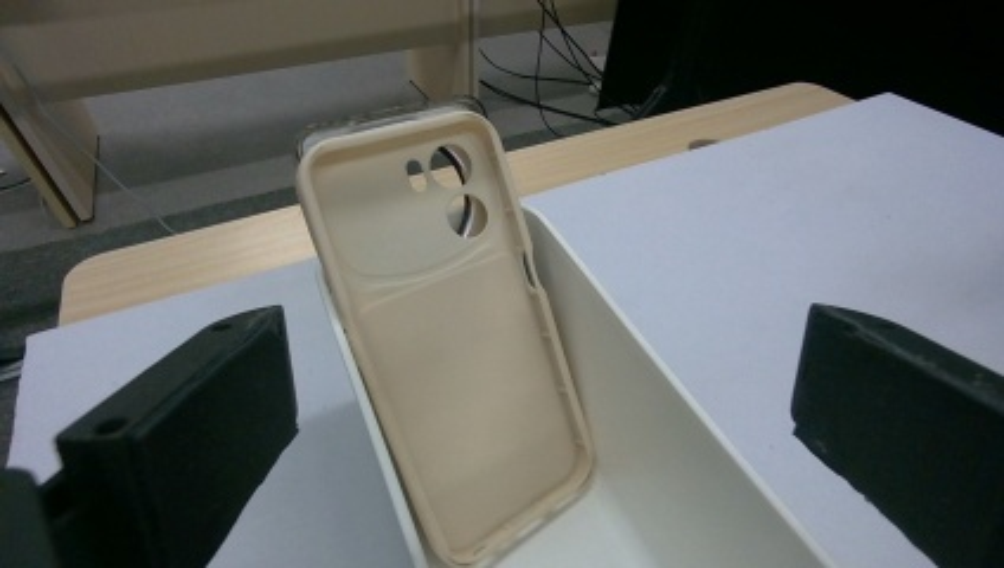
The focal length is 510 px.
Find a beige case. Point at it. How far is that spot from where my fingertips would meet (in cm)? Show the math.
Where the fingertips would meet: pixel (548, 313), depth ~ 11.2 cm
Beige case: pixel (420, 235), depth ~ 20.0 cm
Forward = object depth - fingertip depth = 20.0 - 11.2 = 8.8 cm
Right of the fingertips ~ -4.1 cm
Down from the fingertips ~ -2.5 cm
Straight-line distance = sqrt(forward**2 + right**2 + down**2) = sqrt(8.8**2 + (-4.1)**2 + (-2.5)**2) = 10.0 cm
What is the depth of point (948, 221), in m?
0.39
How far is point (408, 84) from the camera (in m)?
2.11
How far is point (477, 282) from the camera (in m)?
0.21
